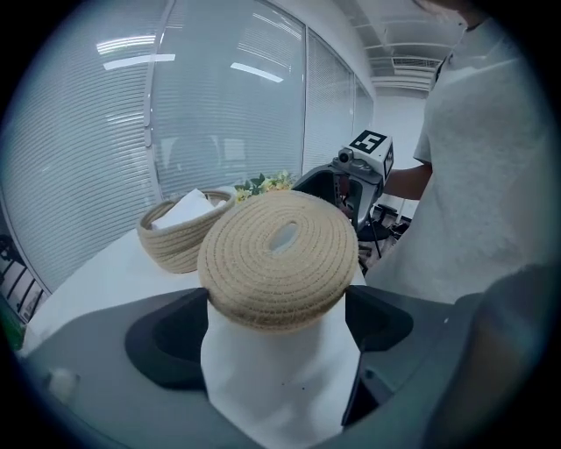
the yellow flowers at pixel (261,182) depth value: 0.47 metres
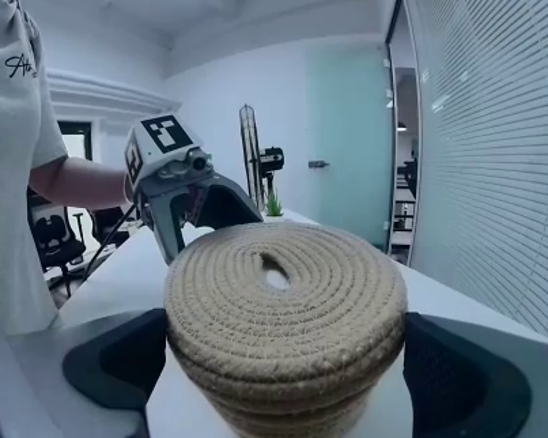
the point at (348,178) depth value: 2.06 metres
